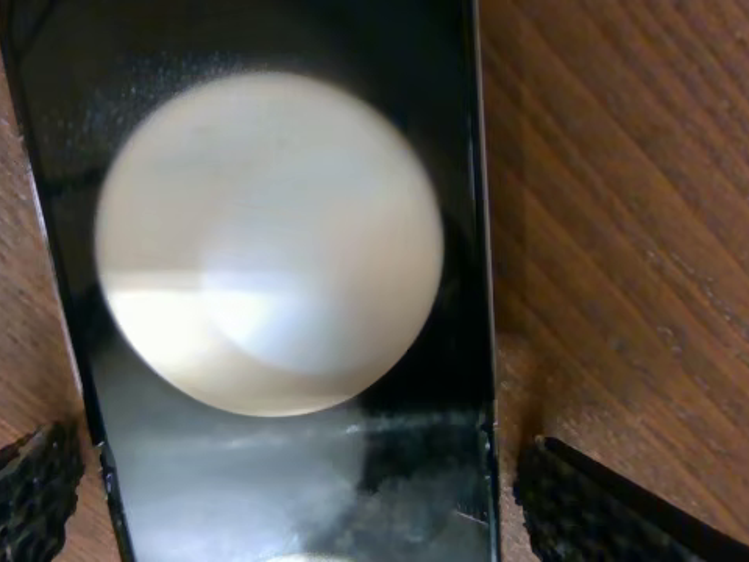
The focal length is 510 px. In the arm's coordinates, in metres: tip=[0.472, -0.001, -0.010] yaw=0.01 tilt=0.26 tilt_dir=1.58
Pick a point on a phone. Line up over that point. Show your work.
Phone: pixel (358, 483)
Spot straight below the gripper: (303, 455)
Error right in the picture ≈ 0.011 m
Error up in the picture ≈ -0.005 m
Picture right, in the arm's axes = (cos(yaw), sin(yaw)) = (cos(0.01), sin(0.01)) = (1.000, 0.010)
Picture up, in the arm's axes = (-sin(yaw), cos(yaw)) = (-0.010, 1.000)
Move = error right · picture right + error up · picture up = 0.011 · (1.000, 0.010) + (-0.005) · (-0.010, 1.000) = (0.011, -0.005) m
Target = tip + move = (0.472, -0.001) + (0.011, -0.005) = (0.483, -0.006) m
Length of the move = √(0.011² + (-0.005)²) = 0.012 m
Lined up before the move (within 0.02 m)? 0.012 < 0.02, so yes
